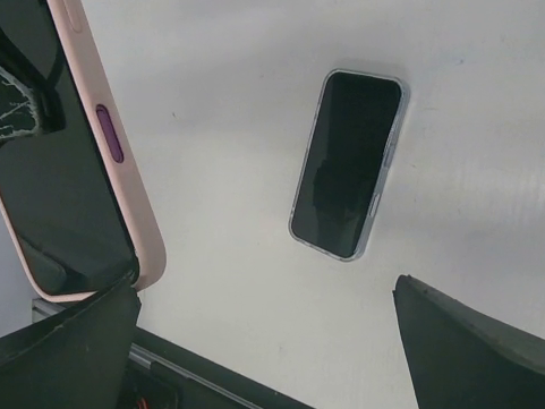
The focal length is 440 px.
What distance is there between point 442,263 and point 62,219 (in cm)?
26.3

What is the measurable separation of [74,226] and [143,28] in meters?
0.460

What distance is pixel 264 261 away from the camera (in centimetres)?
42.9

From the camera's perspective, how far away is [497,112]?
302 mm

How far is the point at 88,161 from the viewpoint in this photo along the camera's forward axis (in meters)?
0.144

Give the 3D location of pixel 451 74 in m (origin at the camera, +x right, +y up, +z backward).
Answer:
(0.128, 0.093, -0.321)

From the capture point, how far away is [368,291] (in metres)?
0.361

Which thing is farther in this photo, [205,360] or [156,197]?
[156,197]

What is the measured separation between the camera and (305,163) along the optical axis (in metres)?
0.392

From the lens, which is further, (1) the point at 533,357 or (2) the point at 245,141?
(2) the point at 245,141

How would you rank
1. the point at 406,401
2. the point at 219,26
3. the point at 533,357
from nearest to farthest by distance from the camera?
the point at 533,357 < the point at 406,401 < the point at 219,26

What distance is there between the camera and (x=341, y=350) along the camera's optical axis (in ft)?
1.236

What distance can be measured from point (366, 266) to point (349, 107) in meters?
0.131

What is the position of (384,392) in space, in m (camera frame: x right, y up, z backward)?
(0.092, -0.154, -0.351)

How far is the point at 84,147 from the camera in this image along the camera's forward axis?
5.66 inches

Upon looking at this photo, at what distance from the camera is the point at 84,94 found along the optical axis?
0.447ft

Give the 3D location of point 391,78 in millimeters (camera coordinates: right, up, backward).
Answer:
(90, 94, -340)

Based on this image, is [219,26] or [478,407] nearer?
[478,407]

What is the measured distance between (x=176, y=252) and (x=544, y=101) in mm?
386

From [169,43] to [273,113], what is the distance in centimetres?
18.2

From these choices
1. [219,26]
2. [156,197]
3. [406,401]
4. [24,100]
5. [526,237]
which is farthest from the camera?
[156,197]

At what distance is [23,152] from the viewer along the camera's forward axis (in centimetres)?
16.2

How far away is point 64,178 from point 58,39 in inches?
1.77
